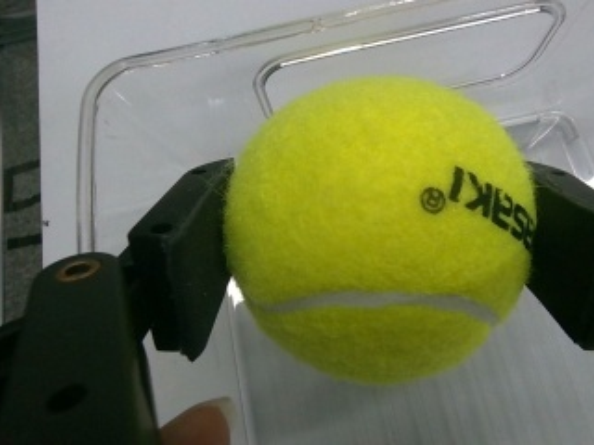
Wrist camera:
Looking at the picture, what's the actual width of the yellow tennis ball? 0.069 metres
depth of the yellow tennis ball 0.074 metres
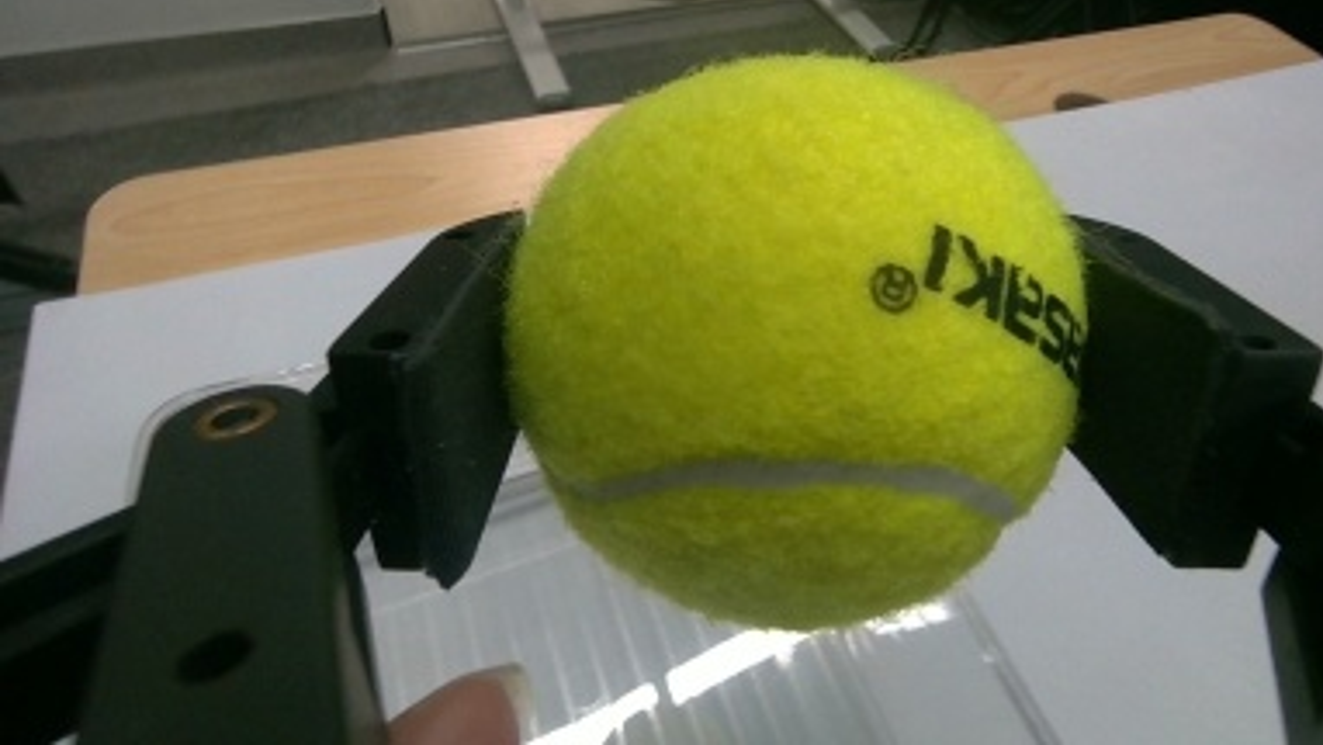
depth of the yellow tennis ball 0.075 metres
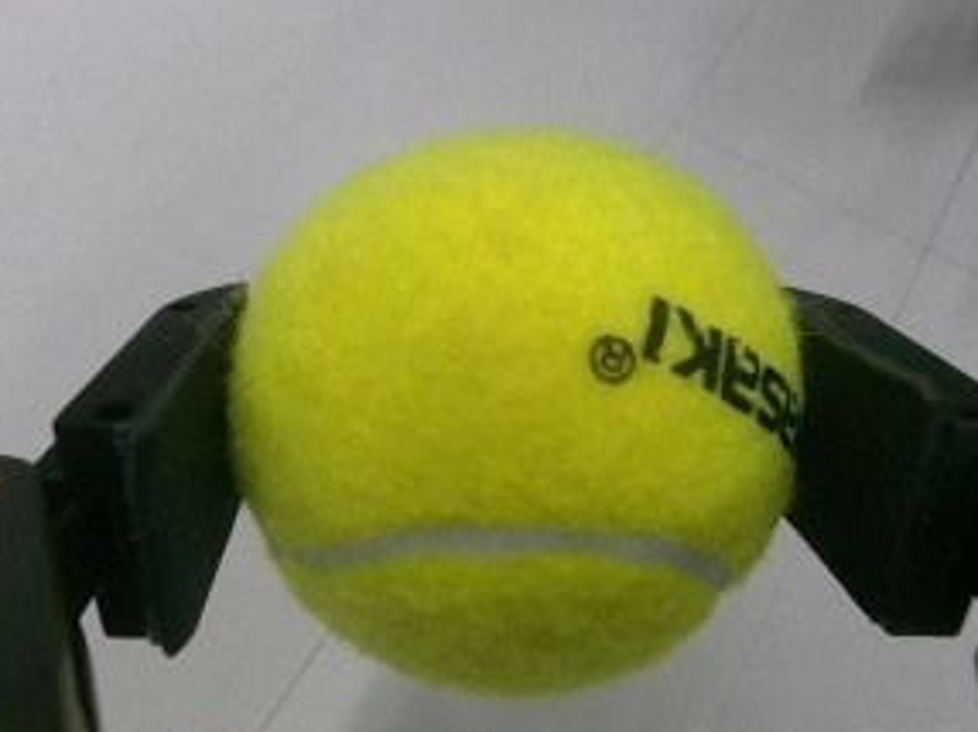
depth of the yellow tennis ball 0.076 metres
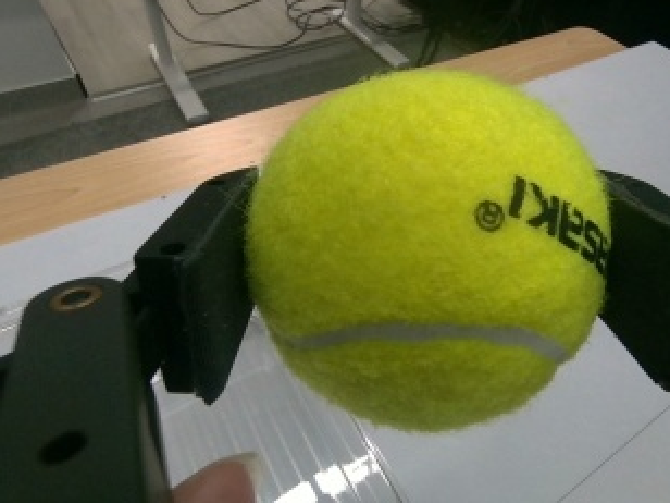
depth of the yellow tennis ball 0.075 metres
